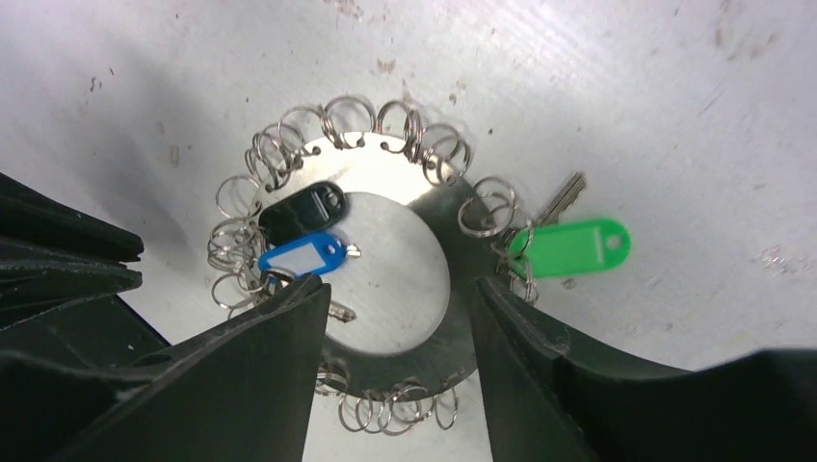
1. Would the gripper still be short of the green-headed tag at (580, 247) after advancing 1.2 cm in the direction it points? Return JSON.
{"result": true}
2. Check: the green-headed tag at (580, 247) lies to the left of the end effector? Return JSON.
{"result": false}
